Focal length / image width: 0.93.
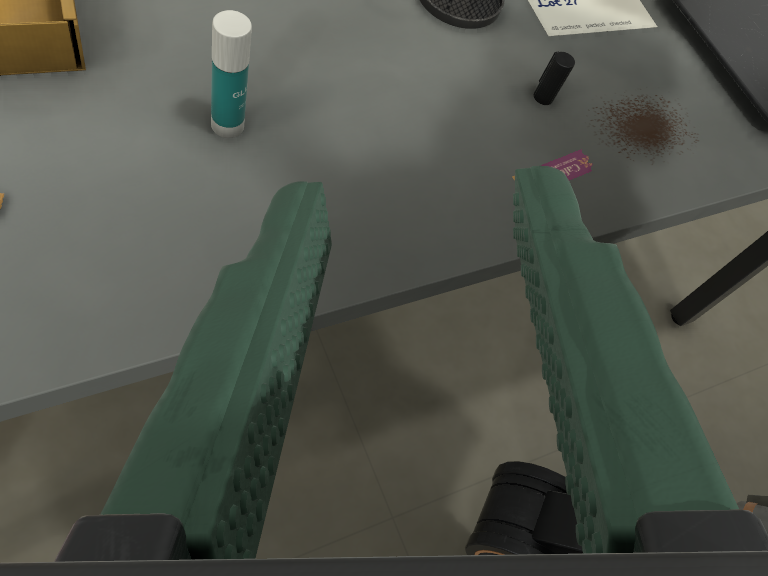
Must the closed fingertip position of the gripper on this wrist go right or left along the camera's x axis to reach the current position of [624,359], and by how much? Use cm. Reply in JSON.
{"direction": "right", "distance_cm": 2.5}

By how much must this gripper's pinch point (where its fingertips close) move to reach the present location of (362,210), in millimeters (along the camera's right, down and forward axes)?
(-24, -38, 357)

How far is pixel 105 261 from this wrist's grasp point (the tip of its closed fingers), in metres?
0.348

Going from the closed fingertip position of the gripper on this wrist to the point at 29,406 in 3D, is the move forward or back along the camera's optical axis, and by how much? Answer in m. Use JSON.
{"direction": "forward", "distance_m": 0.254}

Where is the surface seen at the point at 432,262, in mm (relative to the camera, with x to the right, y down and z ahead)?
(35, -18, 516)

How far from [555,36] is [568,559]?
674 millimetres

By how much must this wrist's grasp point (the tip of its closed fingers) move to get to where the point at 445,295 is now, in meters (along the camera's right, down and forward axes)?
(0.111, 0.033, 1.232)

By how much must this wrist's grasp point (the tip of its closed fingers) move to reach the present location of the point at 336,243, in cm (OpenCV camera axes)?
(-4.2, -1.3, 33.9)

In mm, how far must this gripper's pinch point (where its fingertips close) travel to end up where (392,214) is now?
363

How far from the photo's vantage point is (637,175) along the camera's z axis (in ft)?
1.979

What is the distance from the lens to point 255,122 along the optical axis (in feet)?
1.778

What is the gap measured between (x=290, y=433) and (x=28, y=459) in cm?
40.0

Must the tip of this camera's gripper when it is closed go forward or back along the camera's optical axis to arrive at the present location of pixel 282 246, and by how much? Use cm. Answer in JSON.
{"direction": "back", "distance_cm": 3.0}

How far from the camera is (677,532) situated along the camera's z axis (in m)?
0.072

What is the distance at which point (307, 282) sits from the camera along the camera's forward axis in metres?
0.141

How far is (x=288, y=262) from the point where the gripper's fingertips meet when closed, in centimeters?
4.5

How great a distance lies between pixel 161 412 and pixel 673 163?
605mm

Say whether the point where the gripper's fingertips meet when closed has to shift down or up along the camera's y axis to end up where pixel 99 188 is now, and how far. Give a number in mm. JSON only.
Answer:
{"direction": "up", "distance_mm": 49}

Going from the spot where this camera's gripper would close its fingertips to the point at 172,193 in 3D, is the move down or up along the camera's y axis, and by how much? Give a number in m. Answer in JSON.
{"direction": "up", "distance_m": 0.047}

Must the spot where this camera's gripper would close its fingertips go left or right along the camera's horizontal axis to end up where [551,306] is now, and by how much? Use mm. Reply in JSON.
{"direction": "right", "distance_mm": 18}
